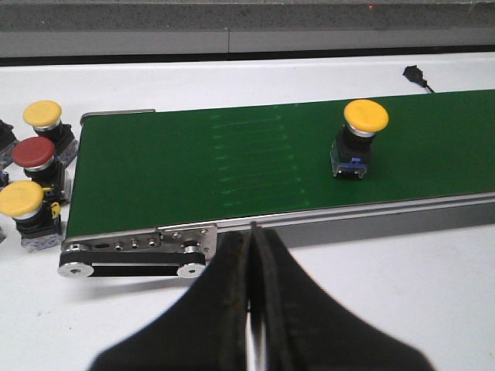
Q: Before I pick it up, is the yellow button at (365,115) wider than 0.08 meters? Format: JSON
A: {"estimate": false}
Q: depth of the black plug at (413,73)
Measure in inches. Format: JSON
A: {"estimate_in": 24.2}
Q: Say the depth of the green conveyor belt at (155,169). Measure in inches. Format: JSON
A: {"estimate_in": 14.9}
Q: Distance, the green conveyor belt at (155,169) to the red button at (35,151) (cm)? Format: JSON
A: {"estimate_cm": 11.7}
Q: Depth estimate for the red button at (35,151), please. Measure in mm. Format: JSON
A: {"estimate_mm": 375}
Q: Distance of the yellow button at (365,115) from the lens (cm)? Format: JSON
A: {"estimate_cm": 34.4}
